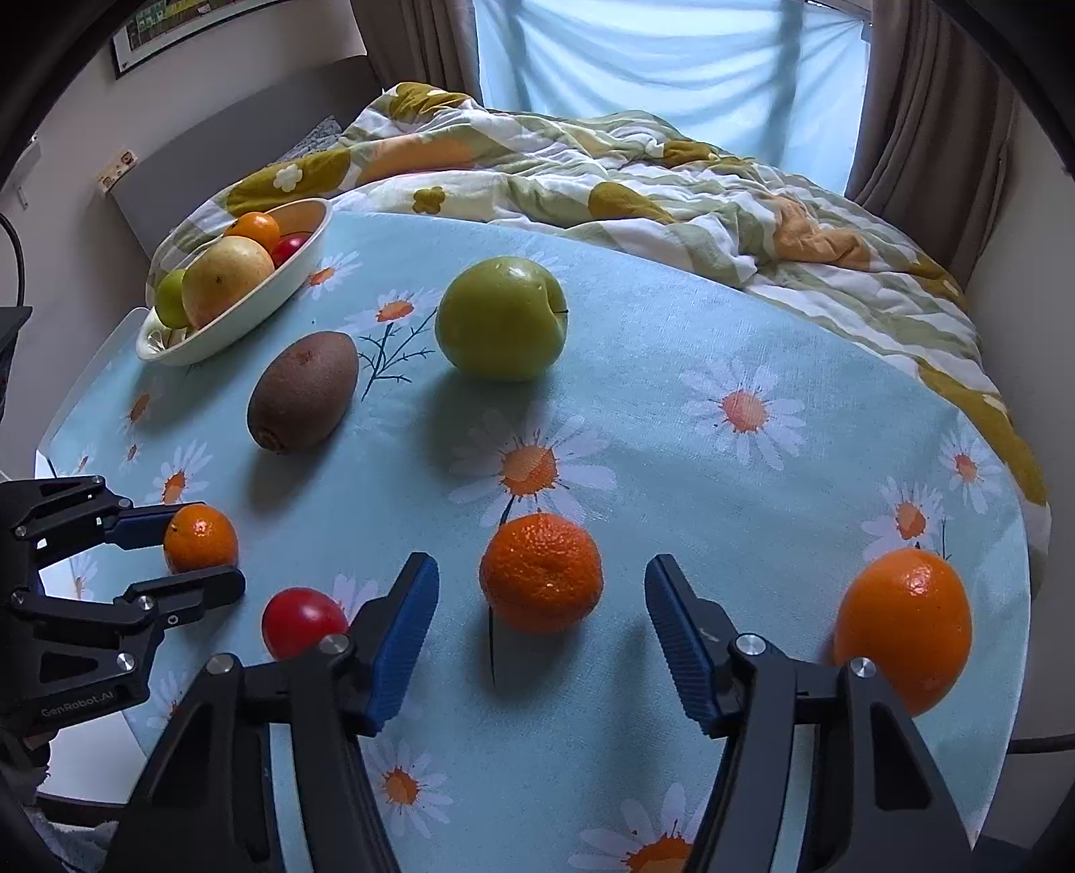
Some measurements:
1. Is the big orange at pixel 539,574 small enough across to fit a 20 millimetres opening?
No
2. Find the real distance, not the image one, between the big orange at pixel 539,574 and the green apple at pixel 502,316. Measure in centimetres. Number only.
9.3
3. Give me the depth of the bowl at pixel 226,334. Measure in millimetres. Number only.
201
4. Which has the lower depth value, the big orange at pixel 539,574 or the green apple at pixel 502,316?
big orange
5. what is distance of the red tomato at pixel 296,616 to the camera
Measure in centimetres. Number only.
10.9
